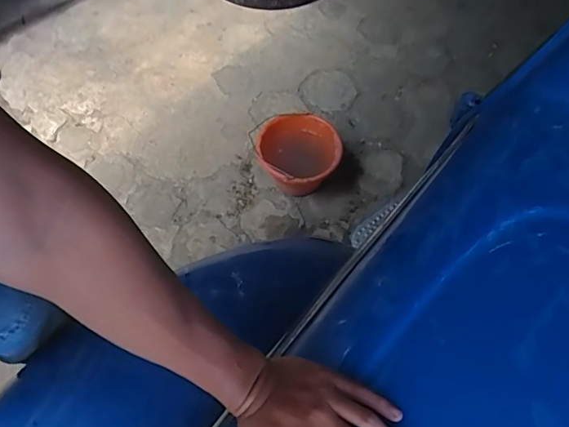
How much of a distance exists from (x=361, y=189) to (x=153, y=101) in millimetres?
774

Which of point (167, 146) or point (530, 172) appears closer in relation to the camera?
point (530, 172)

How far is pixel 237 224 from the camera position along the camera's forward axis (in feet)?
4.504

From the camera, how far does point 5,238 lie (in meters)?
0.241

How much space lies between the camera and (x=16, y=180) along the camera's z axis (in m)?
0.234

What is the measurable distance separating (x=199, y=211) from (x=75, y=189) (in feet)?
3.749

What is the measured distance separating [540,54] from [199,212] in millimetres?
1043

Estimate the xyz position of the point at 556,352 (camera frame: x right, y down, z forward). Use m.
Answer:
(0.223, 0.114, 0.387)

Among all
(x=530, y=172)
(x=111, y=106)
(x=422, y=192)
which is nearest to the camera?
(x=530, y=172)

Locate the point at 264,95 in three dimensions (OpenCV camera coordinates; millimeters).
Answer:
(-70, -401, 1574)

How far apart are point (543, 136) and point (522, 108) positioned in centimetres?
6.3

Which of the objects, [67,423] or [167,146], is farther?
[167,146]

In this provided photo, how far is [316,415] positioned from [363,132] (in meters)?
1.219

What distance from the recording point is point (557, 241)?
16.96 inches

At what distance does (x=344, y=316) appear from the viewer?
45.7cm

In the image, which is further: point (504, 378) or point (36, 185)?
point (504, 378)

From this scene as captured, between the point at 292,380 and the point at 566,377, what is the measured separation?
22.2cm

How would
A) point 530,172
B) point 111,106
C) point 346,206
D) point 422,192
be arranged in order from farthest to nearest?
point 111,106, point 346,206, point 422,192, point 530,172

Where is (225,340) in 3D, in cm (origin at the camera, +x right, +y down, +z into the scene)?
(-4.8, 10.4, 38.2)

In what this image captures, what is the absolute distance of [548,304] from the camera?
1.333 feet

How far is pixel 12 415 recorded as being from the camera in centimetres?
58.5

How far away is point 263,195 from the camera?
141.6 centimetres

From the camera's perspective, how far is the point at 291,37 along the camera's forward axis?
1.748 m
